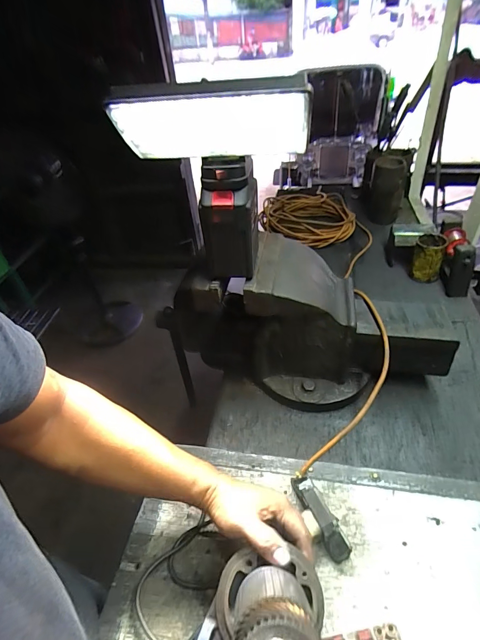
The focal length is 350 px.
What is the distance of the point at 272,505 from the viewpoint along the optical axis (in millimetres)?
417

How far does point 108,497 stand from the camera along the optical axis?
1.419 m

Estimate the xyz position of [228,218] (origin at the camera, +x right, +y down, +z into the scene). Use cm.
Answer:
(-1.6, -14.5, 49.6)

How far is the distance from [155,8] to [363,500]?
1.592 meters

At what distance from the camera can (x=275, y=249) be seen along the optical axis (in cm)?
63.6

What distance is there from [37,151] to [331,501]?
5.342 feet

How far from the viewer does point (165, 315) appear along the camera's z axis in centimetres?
75.3

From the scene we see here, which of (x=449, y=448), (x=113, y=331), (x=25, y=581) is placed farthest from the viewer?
(x=113, y=331)

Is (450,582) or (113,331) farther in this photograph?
(113,331)

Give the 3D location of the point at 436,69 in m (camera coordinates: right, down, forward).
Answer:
(0.688, -0.879, 1.214)

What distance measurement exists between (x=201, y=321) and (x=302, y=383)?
0.240 m

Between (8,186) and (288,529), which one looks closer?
(288,529)

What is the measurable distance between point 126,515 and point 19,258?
142.7cm

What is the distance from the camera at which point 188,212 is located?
2147 mm

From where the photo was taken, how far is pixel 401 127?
1380 mm

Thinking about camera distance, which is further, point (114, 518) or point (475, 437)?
point (114, 518)

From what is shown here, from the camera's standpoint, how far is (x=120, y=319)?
218.6 centimetres

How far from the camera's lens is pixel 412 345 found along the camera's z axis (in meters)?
0.634

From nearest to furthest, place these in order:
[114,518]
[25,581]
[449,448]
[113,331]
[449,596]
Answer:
[25,581] < [449,596] < [449,448] < [114,518] < [113,331]

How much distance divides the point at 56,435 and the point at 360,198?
1.393m

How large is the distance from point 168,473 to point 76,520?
122.4cm

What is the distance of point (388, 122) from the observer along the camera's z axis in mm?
1368

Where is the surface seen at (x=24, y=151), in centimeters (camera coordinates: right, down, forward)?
(-88.9, -69.7, 142.7)
